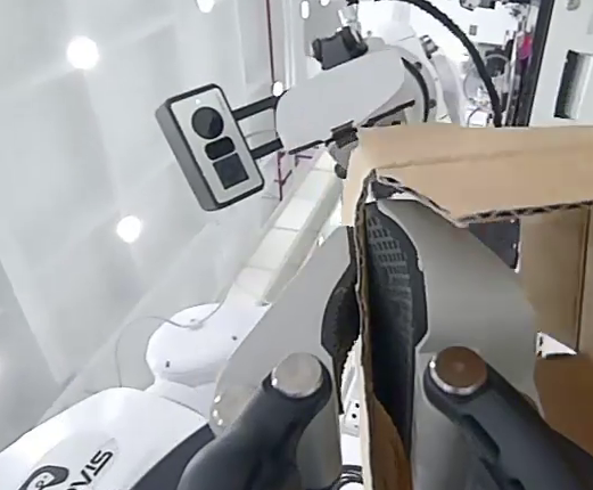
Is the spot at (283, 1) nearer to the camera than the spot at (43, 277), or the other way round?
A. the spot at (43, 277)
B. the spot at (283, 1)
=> A.
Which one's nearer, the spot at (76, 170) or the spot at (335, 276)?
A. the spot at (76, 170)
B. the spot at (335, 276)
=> B.
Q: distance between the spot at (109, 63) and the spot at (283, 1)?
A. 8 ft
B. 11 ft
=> A.
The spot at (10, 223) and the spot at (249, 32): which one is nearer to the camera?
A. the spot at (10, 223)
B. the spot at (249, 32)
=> A.
